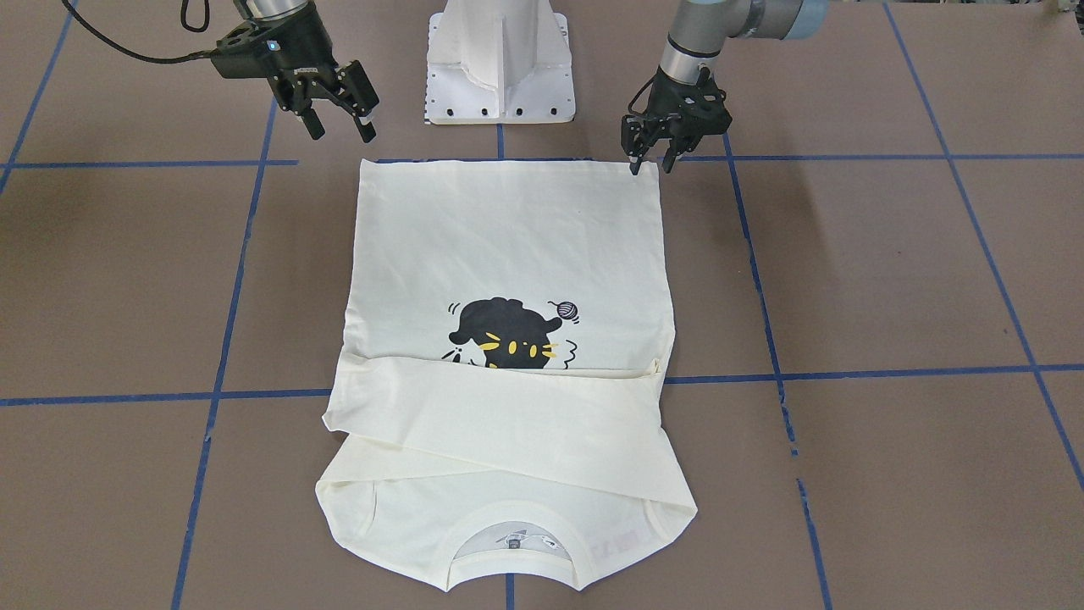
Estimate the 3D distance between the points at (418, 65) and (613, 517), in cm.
85.3
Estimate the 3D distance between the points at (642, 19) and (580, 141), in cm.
33.7
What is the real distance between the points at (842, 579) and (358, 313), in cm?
74.7
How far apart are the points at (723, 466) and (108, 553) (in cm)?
79.6
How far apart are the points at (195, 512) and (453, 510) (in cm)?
33.0
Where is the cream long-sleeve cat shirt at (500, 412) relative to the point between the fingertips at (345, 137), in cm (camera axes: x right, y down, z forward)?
21.4, 37.9, 0.9
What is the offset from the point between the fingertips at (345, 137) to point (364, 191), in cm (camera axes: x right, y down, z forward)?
-1.8, 4.4, 14.5
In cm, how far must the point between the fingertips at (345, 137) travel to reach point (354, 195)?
16.6
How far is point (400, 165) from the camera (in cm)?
98.6
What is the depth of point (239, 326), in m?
0.853
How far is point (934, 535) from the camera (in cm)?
77.7
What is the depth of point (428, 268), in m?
0.907
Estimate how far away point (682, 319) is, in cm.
88.8
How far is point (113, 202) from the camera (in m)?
0.932
